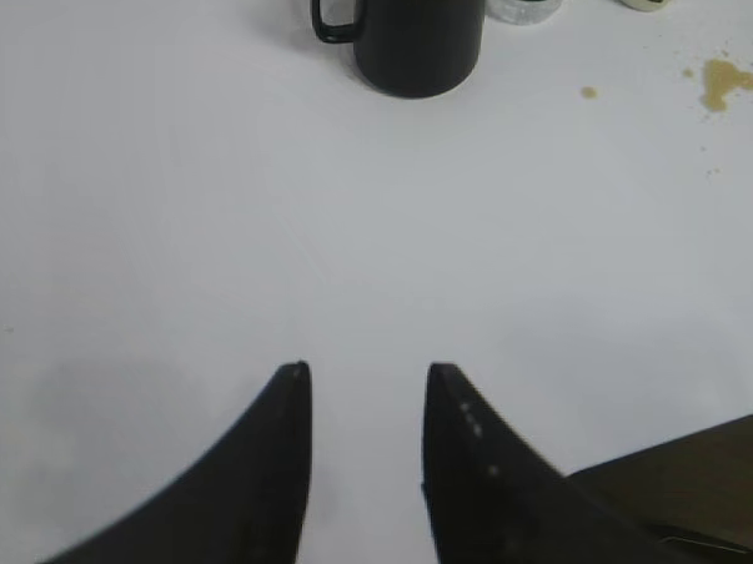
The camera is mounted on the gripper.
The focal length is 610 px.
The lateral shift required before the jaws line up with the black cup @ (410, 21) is 0.030 meters right.
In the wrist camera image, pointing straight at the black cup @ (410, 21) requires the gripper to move up.
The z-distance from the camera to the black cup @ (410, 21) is 0.378 meters.
